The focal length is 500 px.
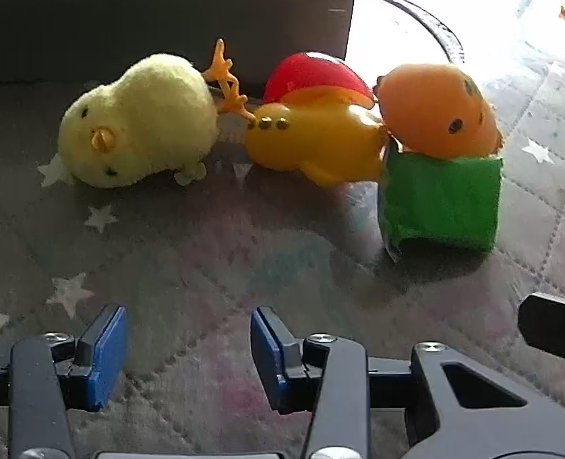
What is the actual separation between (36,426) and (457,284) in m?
0.193

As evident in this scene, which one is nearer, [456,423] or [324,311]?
[456,423]

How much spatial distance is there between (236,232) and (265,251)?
0.057 feet

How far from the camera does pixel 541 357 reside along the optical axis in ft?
0.644

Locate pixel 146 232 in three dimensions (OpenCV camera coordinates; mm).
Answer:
(-61, 2, 219)

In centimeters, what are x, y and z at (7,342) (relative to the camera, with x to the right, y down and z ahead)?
(-10.6, 4.7, 17.3)

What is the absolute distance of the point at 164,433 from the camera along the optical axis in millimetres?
160

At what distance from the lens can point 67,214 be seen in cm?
22.1

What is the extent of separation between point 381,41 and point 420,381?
35.4 cm

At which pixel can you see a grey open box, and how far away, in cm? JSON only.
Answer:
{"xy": [139, 25], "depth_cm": 27.2}

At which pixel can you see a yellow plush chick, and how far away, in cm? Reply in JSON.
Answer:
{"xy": [139, 133], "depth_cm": 20.9}

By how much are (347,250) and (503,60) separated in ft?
0.908

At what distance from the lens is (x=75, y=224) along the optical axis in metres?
0.218

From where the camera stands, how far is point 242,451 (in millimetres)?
160

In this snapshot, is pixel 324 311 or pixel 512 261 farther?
pixel 512 261

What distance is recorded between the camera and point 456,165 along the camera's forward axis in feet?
0.702

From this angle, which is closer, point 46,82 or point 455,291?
point 455,291

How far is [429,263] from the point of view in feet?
0.742

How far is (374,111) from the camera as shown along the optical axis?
24.0 centimetres

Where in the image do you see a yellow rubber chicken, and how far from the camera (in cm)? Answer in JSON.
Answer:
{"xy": [312, 142], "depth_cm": 22.6}

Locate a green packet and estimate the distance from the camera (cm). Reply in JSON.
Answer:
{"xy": [440, 204], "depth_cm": 21.3}
